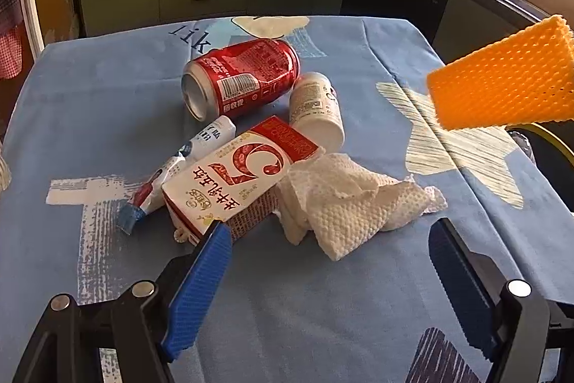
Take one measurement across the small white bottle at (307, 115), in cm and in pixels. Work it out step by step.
True span ≈ 4.5 cm
Edges: (289, 119), (339, 108)
Apparent span = sqrt((339 - 289)^2 + (119 - 108)^2) = 51 px
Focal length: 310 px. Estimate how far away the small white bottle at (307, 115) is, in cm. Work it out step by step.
Distance from the camera = focal length * true span / apparent span = 310 * 4.5 / 51 = 27.4 cm
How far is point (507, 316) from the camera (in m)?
0.064
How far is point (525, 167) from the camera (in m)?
0.340
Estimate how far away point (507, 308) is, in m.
0.065
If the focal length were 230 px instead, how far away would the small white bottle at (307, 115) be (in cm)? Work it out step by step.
Distance from the camera = focal length * true span / apparent span = 230 * 4.5 / 51 = 20.3 cm
